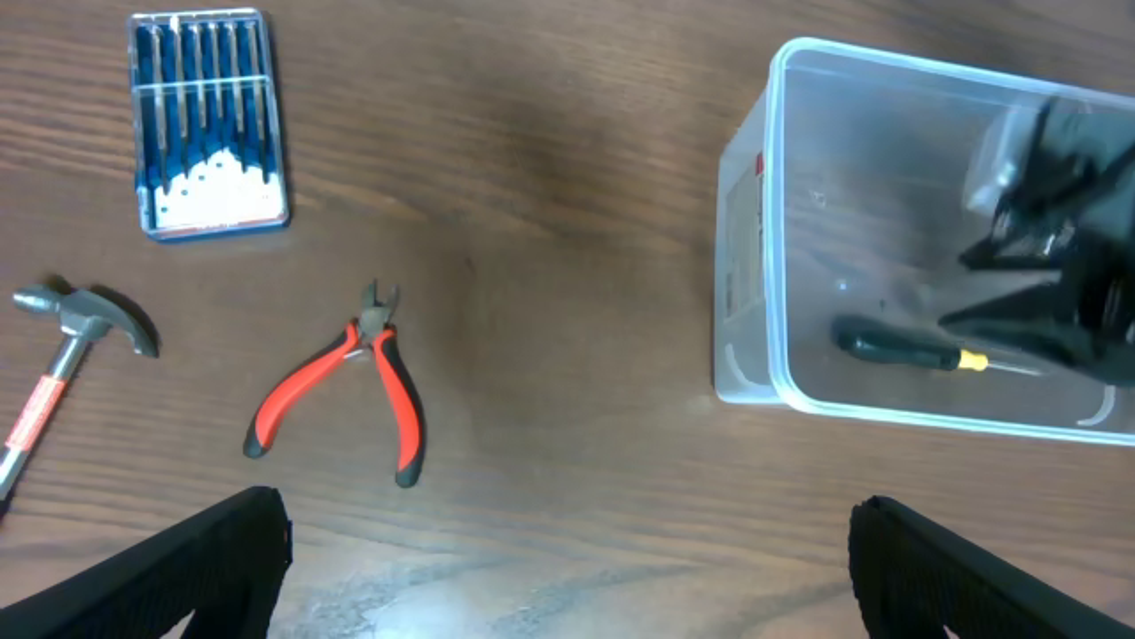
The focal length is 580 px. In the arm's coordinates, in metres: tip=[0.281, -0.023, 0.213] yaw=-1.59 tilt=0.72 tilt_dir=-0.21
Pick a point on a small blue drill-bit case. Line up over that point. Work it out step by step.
Small blue drill-bit case: at (206, 121)
Spot straight below the gripper: (498, 483)
Error right in the picture: about -0.172 m
Error up in the picture: about 0.193 m
Picture right, in the arm's axes = (cos(yaw), sin(yaw)) = (cos(-1.59), sin(-1.59)) = (-0.019, -1.000)
Picture up, in the arm's axes = (-sin(yaw), cos(yaw)) = (1.000, -0.019)
Move = error right * picture right + error up * picture up = -0.172 * (-0.019, -1.000) + 0.193 * (1.000, -0.019) = (0.196, 0.168) m
Target = tip + move = (0.281, -0.023) + (0.196, 0.168) = (0.477, 0.145) m
Distance to move = sqrt(0.196^2 + 0.168^2) = 0.258 m
Lined up before moving (within 0.02 m)? 0.258 >= 0.02, so no
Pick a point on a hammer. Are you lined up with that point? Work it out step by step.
Hammer: at (71, 347)
Spot straight below the gripper: (498, 483)
Error right in the picture: about -0.215 m
Error up in the picture: about 0.063 m
Picture right, in the arm's axes = (cos(yaw), sin(yaw)) = (cos(-1.59), sin(-1.59)) = (-0.019, -1.000)
Picture up, in the arm's axes = (-sin(yaw), cos(yaw)) = (1.000, -0.019)
Move = error right * picture right + error up * picture up = -0.215 * (-0.019, -1.000) + 0.063 * (1.000, -0.019) = (0.067, 0.214) m
Target = tip + move = (0.281, -0.023) + (0.067, 0.214) = (0.348, 0.191) m
Distance to move = sqrt(0.067^2 + 0.214^2) = 0.224 m
Lined up (within 0.02 m)? 0.224 >= 0.02, so no
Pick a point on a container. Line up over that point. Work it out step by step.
Container: at (869, 249)
Spot straight below the gripper: (498, 483)
Error right in the picture: about 0.232 m
Error up in the picture: about 0.146 m
Picture right, in the arm's axes = (cos(yaw), sin(yaw)) = (cos(-1.59), sin(-1.59)) = (-0.019, -1.000)
Picture up, in the arm's axes = (-sin(yaw), cos(yaw)) = (1.000, -0.019)
Move = error right * picture right + error up * picture up = 0.232 * (-0.019, -1.000) + 0.146 * (1.000, -0.019) = (0.142, -0.235) m
Target = tip + move = (0.281, -0.023) + (0.142, -0.235) = (0.423, -0.258) m
Distance to move = sqrt(0.142^2 + (-0.235)^2) = 0.275 m
Lined up before moving (within 0.02 m)? 0.275 >= 0.02, so no
